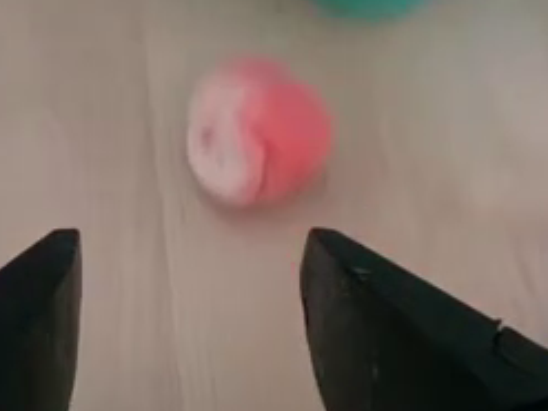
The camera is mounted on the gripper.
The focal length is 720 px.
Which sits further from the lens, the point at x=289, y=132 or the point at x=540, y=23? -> the point at x=540, y=23
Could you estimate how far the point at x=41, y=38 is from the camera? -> 17.2 centimeters
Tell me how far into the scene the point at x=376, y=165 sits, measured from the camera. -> 17.1 centimeters
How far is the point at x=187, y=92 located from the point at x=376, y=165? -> 4.7 centimeters
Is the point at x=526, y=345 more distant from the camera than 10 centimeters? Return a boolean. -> false
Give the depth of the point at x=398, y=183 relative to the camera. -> 17.0 centimeters
